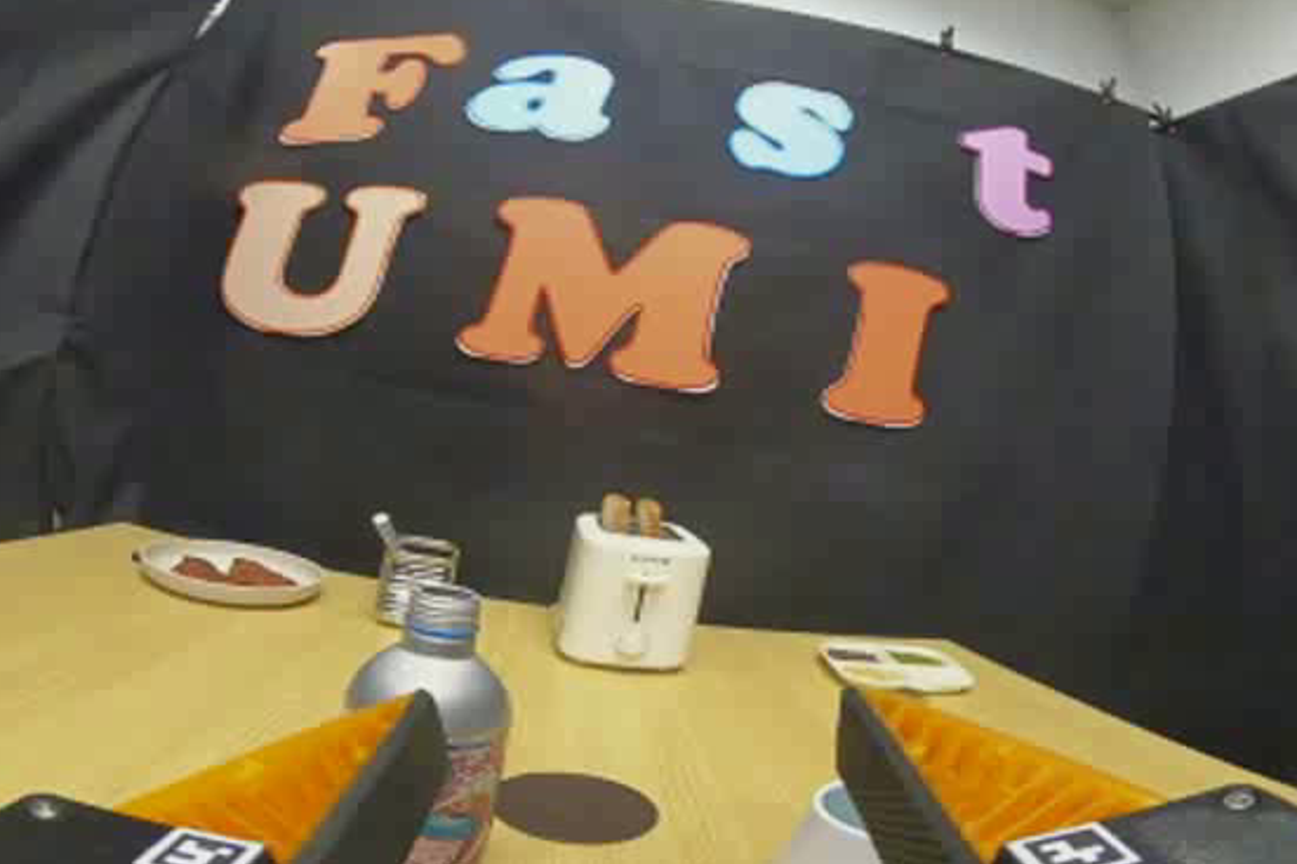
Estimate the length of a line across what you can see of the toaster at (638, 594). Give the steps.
Physical span ≈ 12.7 cm
Edge pixels: (563, 578), (697, 607)
Span in pixels = √((697 - 563)² + (607 - 578)²) = 137 px
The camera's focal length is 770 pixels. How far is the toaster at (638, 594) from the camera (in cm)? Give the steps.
Distance from the camera = focal length × physical span / span in pixels = 770 × 12.7 / 137 = 71.4 cm
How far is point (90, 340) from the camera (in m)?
0.969
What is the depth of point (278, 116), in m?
1.004
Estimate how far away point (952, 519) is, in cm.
97.1
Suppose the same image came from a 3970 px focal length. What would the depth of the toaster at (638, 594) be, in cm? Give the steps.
Distance from the camera = focal length × physical span / span in pixels = 3970 × 12.7 / 137 = 368.0 cm
